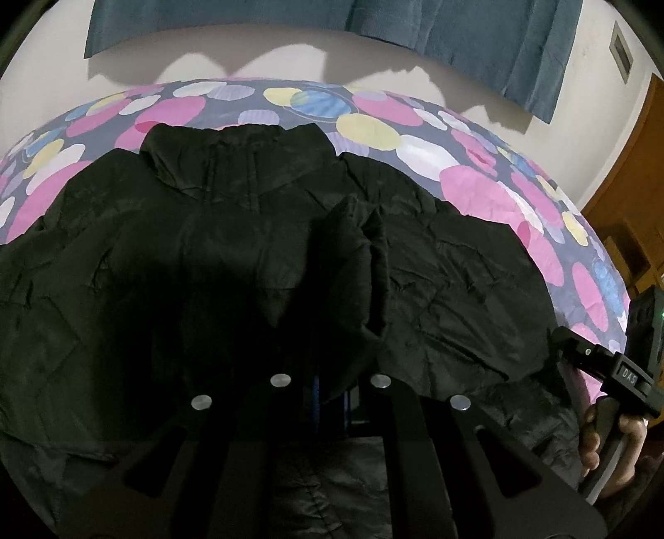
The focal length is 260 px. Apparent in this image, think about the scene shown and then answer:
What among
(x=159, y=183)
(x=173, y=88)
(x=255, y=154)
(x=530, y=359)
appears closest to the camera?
(x=530, y=359)

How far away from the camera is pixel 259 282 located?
0.150 m

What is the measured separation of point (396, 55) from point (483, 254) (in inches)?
25.93

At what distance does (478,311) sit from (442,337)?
0.043 m

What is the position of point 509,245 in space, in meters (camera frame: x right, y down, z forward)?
(0.187, -0.026, 0.222)

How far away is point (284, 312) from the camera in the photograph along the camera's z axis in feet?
0.469

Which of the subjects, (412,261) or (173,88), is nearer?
(412,261)

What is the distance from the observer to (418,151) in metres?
0.349

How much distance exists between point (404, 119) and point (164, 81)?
1.984 ft

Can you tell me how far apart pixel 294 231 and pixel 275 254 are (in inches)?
0.97

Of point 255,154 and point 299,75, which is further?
point 299,75

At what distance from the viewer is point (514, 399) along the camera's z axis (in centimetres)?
12.6

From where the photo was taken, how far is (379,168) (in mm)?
237

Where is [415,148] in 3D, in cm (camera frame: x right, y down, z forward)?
(13.0, -18.7, 35.2)

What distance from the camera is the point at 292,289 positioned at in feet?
0.496

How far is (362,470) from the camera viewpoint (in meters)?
0.097

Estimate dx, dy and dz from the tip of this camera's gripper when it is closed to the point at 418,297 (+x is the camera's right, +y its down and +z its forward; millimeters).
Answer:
(60, -16, 37)

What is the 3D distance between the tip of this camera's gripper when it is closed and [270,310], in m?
0.038

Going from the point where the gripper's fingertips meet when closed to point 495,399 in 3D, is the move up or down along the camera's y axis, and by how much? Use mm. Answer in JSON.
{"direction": "down", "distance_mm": 50}

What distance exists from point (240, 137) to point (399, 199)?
0.583 ft

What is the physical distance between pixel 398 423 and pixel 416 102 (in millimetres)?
657

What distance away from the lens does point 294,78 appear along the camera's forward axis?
1.742ft

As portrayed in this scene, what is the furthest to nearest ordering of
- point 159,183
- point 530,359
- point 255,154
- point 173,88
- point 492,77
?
point 492,77 > point 173,88 > point 255,154 > point 159,183 > point 530,359

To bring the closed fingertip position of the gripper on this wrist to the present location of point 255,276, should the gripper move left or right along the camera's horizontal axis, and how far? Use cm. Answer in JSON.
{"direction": "left", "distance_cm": 4.5}

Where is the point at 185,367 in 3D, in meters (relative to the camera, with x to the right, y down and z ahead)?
(-0.076, 0.051, 0.111)

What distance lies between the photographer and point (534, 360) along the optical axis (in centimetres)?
14.4

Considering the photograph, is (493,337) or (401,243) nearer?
(493,337)
